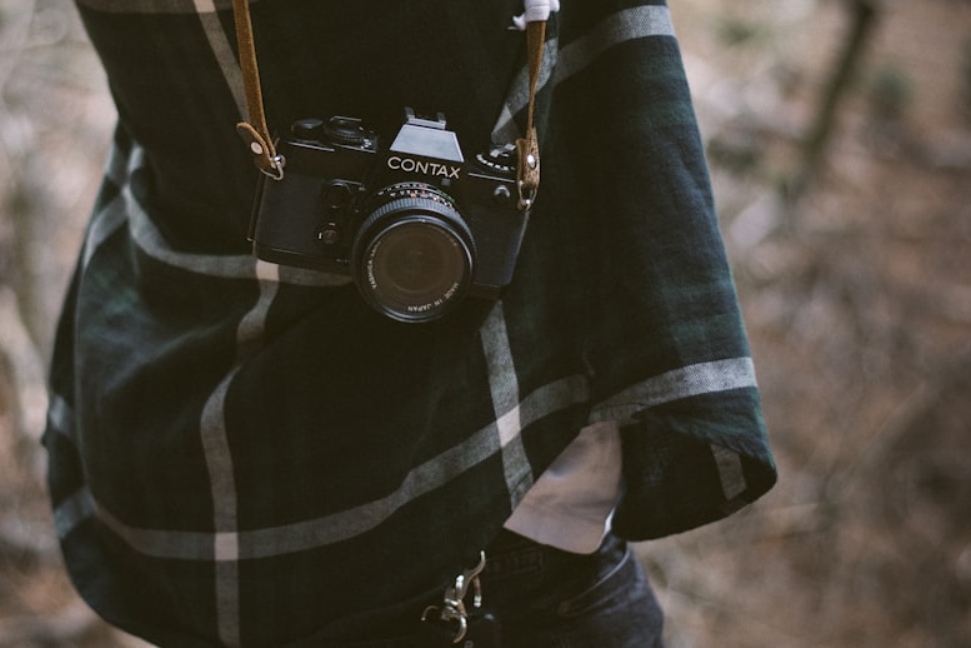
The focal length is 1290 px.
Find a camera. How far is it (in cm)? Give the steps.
Pixel: (394, 214)
Endpoints: (261, 187), (521, 239)
Size in pixels = √((521 − 261)² + (239 − 187)²) = 265 px
True size ≈ 13.7 cm
Depth = focal length × true size / size in pixels = 1290 × 13.7 / 265 = 66.7 cm
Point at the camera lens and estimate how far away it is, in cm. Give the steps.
Pixel: (414, 255)
Endpoints: (400, 319), (428, 189)
Size in pixels = √((428 − 400)² + (319 − 189)²) = 133 px
True size ≈ 6.8 cm
Depth = focal length × true size / size in pixels = 1290 × 6.8 / 133 = 66.0 cm
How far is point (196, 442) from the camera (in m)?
0.697
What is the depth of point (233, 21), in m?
0.659
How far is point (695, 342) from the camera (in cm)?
64.6
